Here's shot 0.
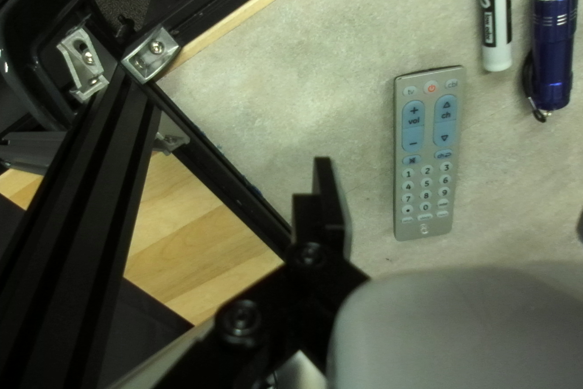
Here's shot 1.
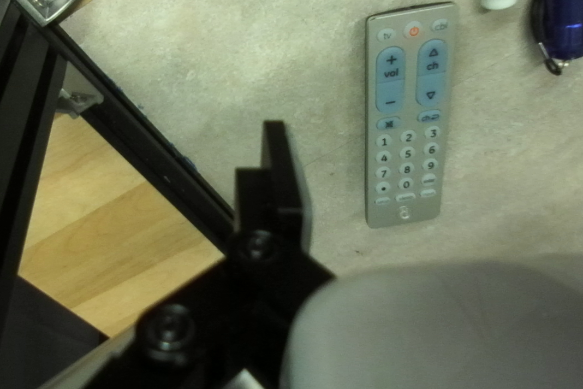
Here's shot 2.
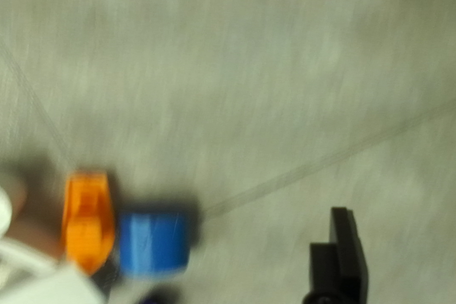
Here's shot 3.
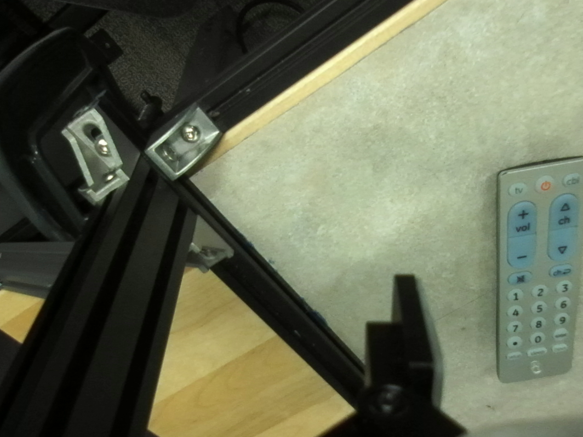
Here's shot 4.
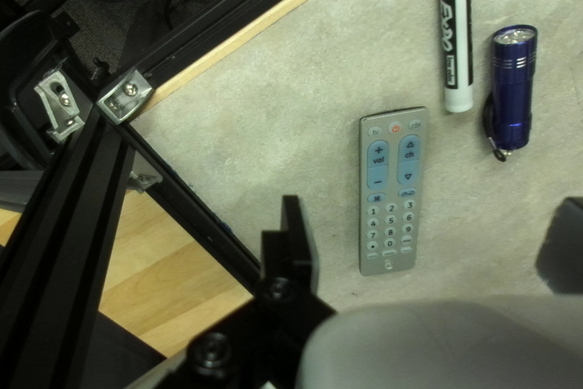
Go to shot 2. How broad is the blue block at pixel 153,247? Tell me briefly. Probably around 0.044 m.
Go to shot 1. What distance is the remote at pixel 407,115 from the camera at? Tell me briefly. Roughly 0.335 m.
